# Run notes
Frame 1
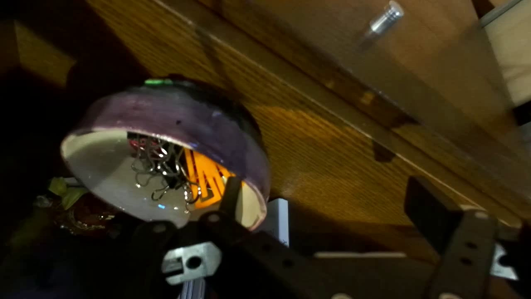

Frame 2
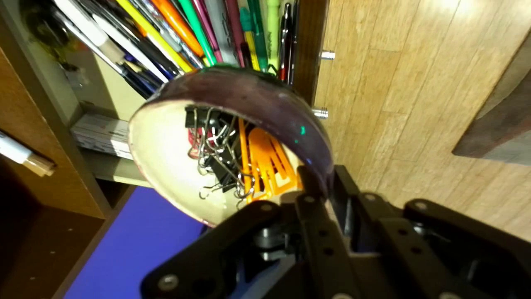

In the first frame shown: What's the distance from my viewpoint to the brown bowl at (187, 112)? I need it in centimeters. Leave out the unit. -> 13.3
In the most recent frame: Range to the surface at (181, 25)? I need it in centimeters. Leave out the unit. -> 30.9
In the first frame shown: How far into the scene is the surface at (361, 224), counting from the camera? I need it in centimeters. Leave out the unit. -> 24.8
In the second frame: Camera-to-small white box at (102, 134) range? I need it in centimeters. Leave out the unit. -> 41.3
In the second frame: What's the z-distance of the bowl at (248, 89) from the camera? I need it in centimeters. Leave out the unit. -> 13.8
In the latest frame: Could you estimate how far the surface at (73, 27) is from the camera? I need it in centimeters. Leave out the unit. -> 32.2
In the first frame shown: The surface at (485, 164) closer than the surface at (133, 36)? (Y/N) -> N
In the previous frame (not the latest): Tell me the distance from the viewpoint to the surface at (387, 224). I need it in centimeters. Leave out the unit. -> 23.8
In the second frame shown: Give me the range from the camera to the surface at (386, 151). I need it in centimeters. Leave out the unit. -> 165.2
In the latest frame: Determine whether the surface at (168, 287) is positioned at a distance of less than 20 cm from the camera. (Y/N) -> Y
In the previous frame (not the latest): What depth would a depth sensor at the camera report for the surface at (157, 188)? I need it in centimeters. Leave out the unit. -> 19.4
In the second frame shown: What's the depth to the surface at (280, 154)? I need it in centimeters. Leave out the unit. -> 17.0
